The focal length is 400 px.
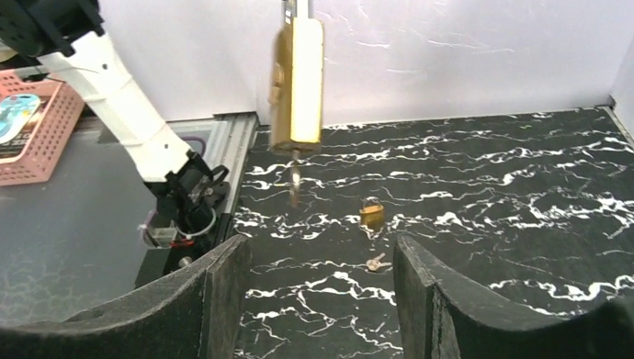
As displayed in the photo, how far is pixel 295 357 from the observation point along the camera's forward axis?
0.504m

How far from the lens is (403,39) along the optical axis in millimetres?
739

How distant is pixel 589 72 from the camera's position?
0.757m

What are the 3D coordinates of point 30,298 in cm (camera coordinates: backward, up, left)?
(-63.6, -18.7, 44.6)

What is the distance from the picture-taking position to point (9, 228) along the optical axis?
756 mm

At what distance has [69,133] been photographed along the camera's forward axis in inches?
36.12

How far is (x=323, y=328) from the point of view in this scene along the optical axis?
1.725 feet

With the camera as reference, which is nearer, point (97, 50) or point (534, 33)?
point (97, 50)

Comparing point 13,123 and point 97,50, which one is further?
point 13,123

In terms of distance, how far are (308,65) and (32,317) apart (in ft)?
2.260

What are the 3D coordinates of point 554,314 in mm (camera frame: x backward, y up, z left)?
(-490, -175, -309)

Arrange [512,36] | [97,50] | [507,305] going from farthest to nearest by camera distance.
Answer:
1. [512,36]
2. [97,50]
3. [507,305]

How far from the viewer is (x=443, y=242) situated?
1.942 feet

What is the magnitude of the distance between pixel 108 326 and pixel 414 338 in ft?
0.236

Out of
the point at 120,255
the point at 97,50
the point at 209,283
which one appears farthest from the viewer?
the point at 120,255

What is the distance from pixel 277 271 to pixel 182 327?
529 mm

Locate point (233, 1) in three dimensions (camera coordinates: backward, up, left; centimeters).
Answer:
(-71.3, 30.9, 14.3)

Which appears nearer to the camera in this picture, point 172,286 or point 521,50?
point 172,286

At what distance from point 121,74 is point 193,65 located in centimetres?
32.5

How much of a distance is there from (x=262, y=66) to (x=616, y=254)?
2.233 feet

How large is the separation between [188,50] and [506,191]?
63.8 cm

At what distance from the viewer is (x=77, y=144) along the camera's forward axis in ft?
2.978

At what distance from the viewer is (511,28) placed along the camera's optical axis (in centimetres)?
70.7
